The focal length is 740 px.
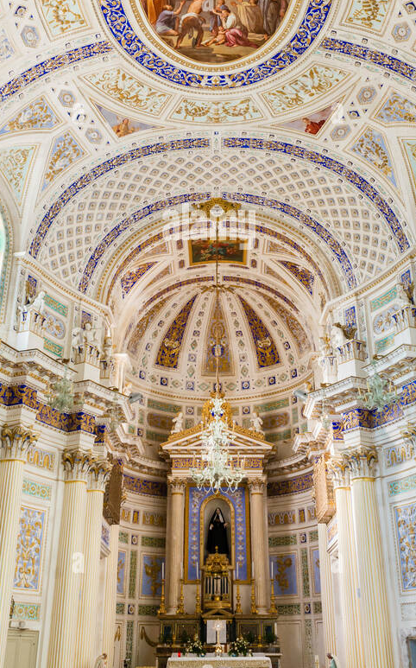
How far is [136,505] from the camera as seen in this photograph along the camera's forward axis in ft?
85.8

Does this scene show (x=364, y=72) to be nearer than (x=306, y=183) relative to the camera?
Yes

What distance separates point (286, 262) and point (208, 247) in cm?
256

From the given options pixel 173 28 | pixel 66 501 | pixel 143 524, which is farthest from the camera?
pixel 143 524

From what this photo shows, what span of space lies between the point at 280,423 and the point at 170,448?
4222 millimetres

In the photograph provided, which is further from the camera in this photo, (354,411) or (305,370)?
(305,370)

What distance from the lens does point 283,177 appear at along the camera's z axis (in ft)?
65.0

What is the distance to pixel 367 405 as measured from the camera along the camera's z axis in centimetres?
1916

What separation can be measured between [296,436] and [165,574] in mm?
6377

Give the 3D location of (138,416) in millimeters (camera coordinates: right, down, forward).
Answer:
(-2477, 2911, 26909)

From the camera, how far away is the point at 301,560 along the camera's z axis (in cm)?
2555

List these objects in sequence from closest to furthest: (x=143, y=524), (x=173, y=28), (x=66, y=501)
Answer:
(x=173, y=28)
(x=66, y=501)
(x=143, y=524)

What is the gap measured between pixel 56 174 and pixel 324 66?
6.93 meters

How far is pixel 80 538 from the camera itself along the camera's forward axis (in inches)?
723

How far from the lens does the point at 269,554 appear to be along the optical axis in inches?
1049

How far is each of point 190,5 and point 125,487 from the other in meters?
16.0

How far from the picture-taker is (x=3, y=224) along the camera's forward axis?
1764 centimetres

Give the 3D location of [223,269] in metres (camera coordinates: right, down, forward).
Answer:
(0.55, -2.25, 25.54)

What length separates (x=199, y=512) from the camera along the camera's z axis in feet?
87.0

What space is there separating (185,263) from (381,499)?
10.1 metres

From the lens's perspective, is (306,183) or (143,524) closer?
(306,183)

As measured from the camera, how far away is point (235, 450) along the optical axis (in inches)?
1045

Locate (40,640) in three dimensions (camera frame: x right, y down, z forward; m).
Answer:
(-3.70, 6.71, 17.09)
